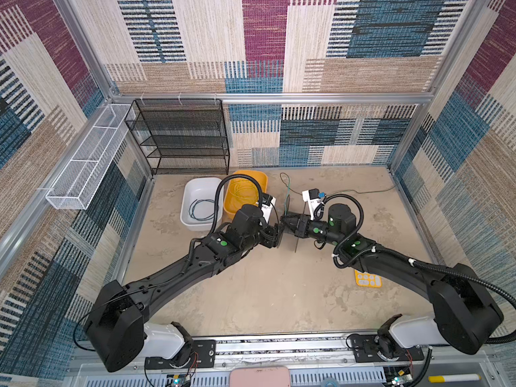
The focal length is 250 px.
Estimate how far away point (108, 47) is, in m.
0.836
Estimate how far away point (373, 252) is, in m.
0.603
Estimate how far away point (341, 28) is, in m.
0.811
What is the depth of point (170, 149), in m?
1.162
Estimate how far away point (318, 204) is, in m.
0.747
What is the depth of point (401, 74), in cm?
94.0
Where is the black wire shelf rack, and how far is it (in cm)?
(177, 135), 112.3 cm
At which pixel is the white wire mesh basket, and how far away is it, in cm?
(74, 186), 71.6 cm
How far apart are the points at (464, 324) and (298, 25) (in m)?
0.865
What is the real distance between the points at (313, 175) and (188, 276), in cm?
85.4
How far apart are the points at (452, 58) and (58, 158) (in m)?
1.282
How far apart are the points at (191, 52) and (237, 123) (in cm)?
32.2
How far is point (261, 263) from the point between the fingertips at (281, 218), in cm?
23.2
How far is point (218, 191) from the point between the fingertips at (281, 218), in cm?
24.7
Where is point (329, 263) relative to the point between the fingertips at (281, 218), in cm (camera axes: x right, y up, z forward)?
18.5, -17.7, 12.7
